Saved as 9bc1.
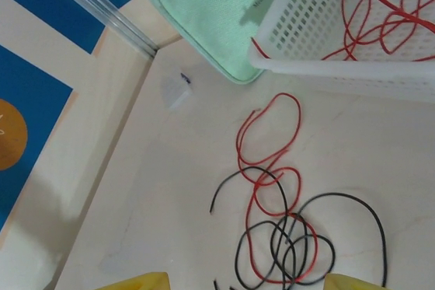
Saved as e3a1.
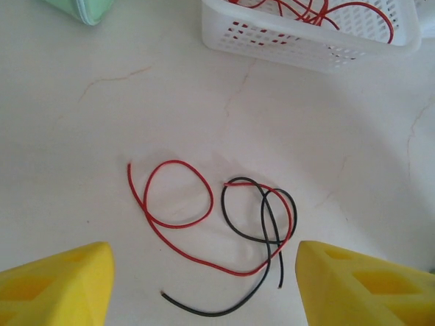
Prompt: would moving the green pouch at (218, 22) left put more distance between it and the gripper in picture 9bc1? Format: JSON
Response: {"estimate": true}

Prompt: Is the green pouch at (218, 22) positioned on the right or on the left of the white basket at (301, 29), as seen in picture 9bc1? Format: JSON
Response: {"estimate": "left"}

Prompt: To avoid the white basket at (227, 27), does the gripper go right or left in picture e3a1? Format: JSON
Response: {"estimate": "left"}

